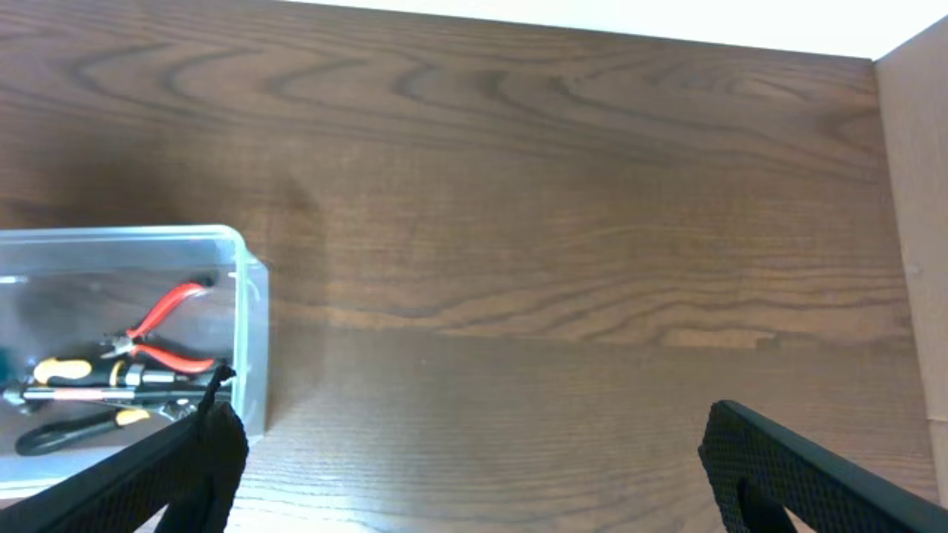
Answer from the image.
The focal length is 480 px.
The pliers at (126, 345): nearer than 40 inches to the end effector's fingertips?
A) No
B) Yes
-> B)
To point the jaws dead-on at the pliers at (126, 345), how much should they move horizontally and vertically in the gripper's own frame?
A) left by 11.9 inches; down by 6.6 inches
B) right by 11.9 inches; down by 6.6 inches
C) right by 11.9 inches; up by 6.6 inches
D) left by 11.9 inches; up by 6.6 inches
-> A)
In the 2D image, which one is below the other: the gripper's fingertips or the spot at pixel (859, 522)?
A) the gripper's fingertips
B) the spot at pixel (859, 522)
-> B)
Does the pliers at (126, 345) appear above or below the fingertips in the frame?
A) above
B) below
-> A)
